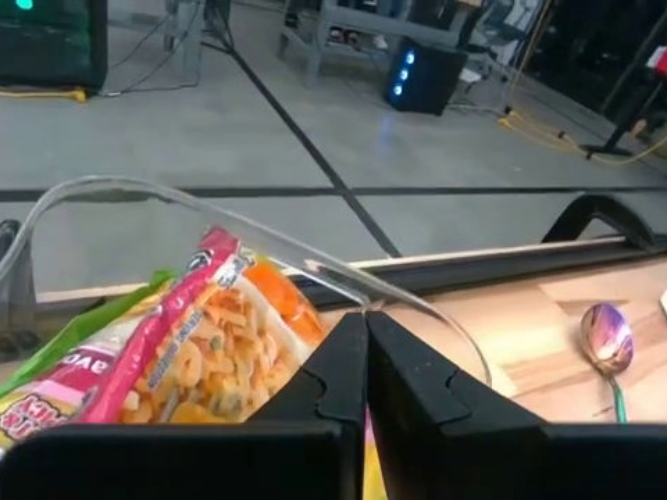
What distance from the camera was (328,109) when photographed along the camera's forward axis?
3.142 m

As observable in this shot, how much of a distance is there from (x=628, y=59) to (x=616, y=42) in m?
0.210

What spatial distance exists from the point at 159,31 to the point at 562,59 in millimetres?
3789

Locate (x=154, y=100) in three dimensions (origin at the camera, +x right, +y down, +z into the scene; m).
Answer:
(-0.989, -0.827, 2.476)

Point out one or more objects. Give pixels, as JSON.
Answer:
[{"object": "snack packet", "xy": [179, 363]}]

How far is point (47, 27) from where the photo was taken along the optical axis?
6.804ft

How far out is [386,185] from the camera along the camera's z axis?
2.460 metres

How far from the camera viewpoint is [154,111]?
2376mm

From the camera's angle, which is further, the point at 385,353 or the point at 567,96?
the point at 567,96

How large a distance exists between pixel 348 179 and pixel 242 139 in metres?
0.611

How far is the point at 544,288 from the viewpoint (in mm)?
419

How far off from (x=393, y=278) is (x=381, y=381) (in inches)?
9.98

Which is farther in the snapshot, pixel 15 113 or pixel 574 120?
pixel 574 120

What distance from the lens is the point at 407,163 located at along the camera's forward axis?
109.64 inches

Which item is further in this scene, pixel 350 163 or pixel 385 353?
pixel 350 163

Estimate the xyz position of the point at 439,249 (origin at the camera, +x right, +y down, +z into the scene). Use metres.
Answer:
(0.492, -0.003, 2.095)

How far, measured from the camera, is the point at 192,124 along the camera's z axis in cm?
238.5

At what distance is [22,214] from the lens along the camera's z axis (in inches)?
59.85
